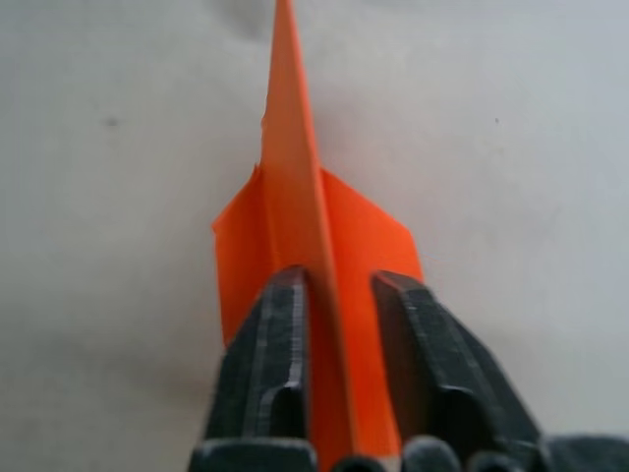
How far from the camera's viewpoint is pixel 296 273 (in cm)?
9.2

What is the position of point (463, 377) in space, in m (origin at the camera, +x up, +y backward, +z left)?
(-0.023, -0.062, -0.024)

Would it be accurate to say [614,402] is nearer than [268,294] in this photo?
No

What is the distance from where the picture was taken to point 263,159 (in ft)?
0.41

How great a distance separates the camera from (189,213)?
0.375 feet

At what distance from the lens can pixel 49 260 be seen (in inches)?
4.12

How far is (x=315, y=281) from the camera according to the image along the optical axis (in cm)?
9.6

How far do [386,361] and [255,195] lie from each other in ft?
0.22

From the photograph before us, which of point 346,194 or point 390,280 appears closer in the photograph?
point 390,280

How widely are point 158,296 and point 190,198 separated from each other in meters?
0.03

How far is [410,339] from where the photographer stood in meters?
0.07

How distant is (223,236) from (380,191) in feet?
0.17

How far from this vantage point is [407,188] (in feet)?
0.41

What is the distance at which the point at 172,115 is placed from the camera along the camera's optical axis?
12.1 cm

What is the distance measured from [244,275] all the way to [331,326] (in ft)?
0.12

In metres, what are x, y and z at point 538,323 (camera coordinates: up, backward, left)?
(-0.028, -0.118, -0.068)

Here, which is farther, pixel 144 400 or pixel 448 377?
pixel 144 400

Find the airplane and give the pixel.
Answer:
(296, 198)
